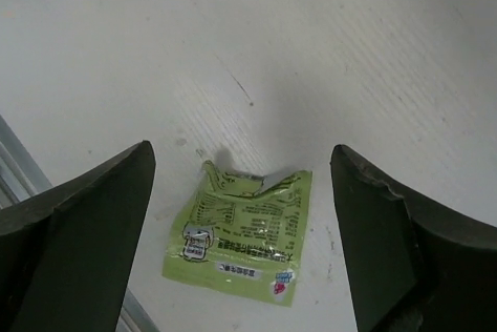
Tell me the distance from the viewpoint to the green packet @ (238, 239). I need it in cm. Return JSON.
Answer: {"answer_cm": 27.1}
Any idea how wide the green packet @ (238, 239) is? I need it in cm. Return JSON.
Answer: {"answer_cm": 8.5}
